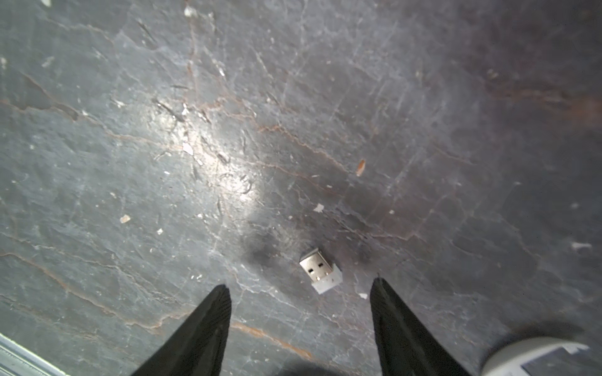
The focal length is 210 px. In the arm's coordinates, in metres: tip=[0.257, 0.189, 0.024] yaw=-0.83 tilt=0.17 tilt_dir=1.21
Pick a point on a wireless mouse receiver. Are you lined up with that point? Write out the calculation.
Wireless mouse receiver: at (320, 272)
Where the gripper would land: (299, 275)
Error right in the picture ≈ 0.010 m
Error up in the picture ≈ 0.004 m
Picture right, in the arm's axes = (cos(yaw), sin(yaw)) = (cos(-0.83), sin(-0.83)) = (0.675, -0.738)
Picture up, in the arm's axes = (-sin(yaw), cos(yaw)) = (0.738, 0.675)
Move = error right × picture right + error up × picture up = 0.010 × (0.675, -0.738) + 0.004 × (0.738, 0.675) = (0.010, -0.005) m
Goal = tip + move = (0.257, 0.189) + (0.010, -0.005) = (0.267, 0.184) m
Distance to move = √(0.010² + (-0.005)²) = 0.011 m
Lined up (within 0.02 m)? 0.011 < 0.02, so yes
